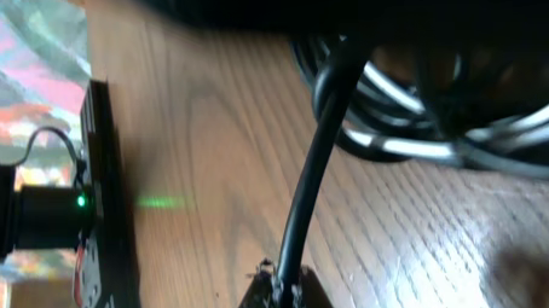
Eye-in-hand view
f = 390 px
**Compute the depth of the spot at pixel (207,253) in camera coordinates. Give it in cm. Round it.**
About 24 cm.

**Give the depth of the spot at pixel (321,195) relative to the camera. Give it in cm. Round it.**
About 16 cm.

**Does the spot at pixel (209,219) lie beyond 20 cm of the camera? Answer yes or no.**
Yes.

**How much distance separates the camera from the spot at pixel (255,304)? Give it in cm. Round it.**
About 8 cm.

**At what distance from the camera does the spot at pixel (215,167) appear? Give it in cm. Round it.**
About 24 cm.

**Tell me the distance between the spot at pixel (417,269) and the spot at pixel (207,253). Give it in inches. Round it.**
About 6 in.

